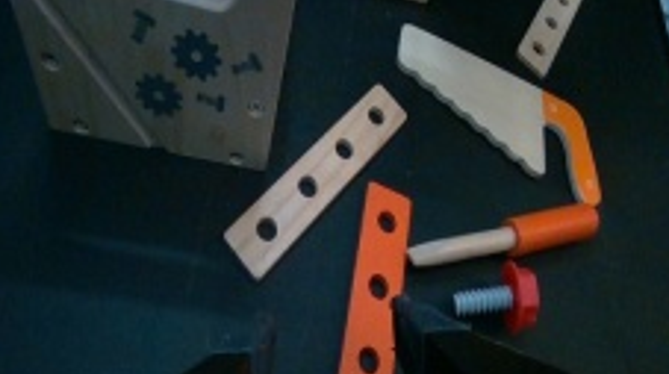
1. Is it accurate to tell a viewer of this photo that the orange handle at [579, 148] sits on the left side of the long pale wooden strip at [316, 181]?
no
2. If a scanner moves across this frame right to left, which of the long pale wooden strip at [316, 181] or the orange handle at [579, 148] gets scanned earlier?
the orange handle
